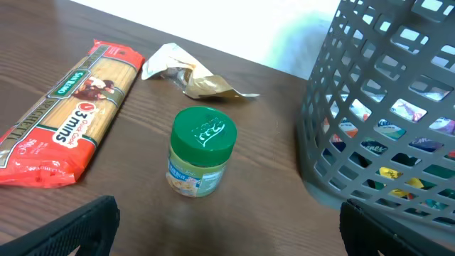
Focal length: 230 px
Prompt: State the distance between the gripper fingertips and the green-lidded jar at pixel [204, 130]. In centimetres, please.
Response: The gap is 13.8 cm.

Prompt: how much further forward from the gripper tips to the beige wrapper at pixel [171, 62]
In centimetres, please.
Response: About 34.5 cm, forward only.

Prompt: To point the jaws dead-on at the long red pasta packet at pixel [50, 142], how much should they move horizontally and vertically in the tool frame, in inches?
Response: Shift 7.2 in left and 1.7 in down.

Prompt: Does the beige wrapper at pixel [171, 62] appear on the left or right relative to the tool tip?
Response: Confirmed: left.

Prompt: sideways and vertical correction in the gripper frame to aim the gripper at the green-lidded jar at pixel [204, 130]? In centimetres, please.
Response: Shift 2.4 cm left and 3.0 cm down.

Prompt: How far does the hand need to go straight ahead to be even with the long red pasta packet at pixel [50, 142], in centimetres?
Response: 13.2 cm.

